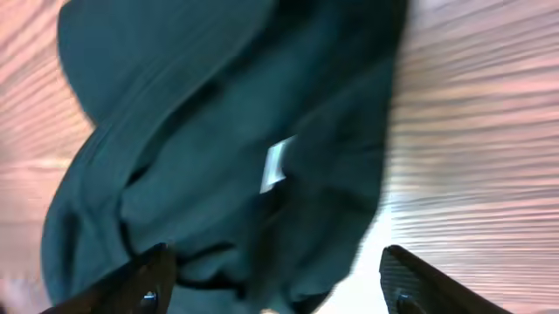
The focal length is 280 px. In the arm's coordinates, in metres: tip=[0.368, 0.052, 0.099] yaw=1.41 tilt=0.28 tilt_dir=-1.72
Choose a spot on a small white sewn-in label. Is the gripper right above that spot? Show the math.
Small white sewn-in label: pixel (279, 163)
Spot straight below the gripper: (320, 147)
Gap right in the image ≈ -0.028 m
Gap up in the image ≈ -0.016 m
Image right, in the arm's axes = (cos(yaw), sin(yaw)) = (cos(1.41), sin(1.41)) = (0.160, 0.987)
Image up, in the arm's axes = (-sin(yaw), cos(yaw)) = (-0.987, 0.160)
Move = gap right × image right + gap up × image up = -0.028 × (0.160, 0.987) + (-0.016) × (-0.987, 0.160) = (0.011, -0.030) m
New position = tip + move = (0.368, 0.052) + (0.011, -0.030) = (0.379, 0.022) m
Distance to move = √(0.011² + (-0.030)²) = 0.032 m
Lined up (within 0.02 m)? 0.032 ≥ 0.02, so no
